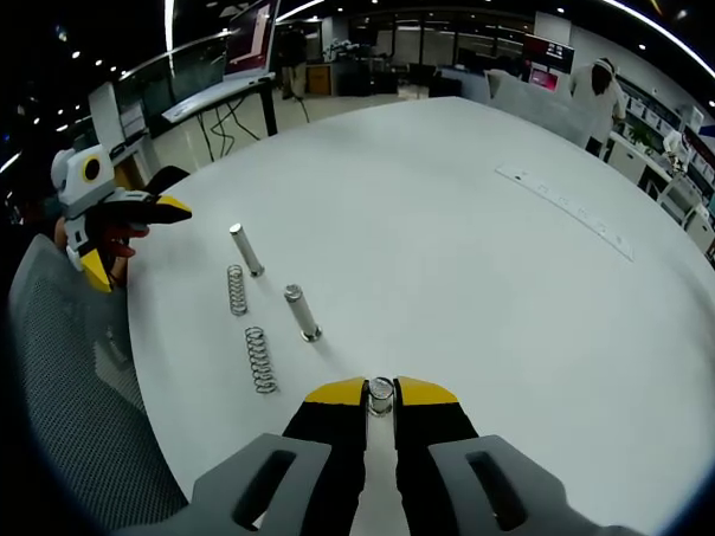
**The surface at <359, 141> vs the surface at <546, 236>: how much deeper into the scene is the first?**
198 millimetres

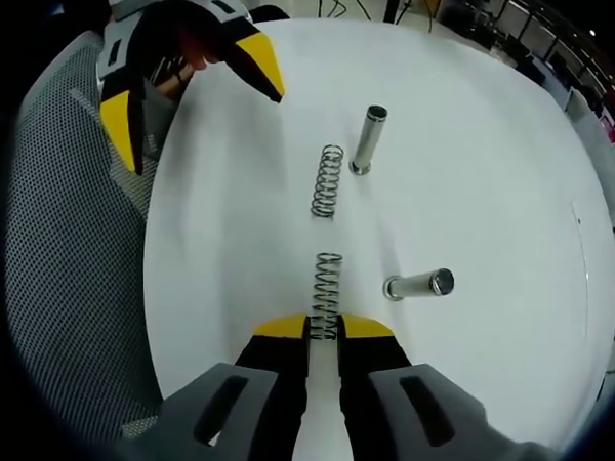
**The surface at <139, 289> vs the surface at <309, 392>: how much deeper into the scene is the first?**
40 millimetres

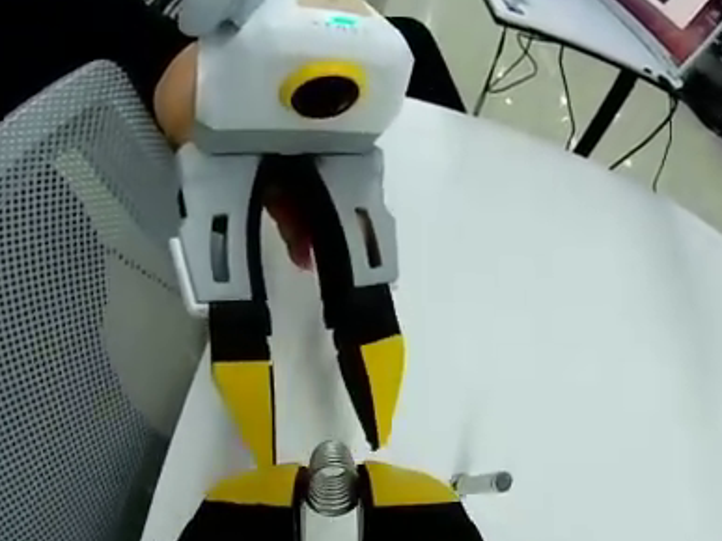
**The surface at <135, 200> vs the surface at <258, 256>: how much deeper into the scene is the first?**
43 millimetres

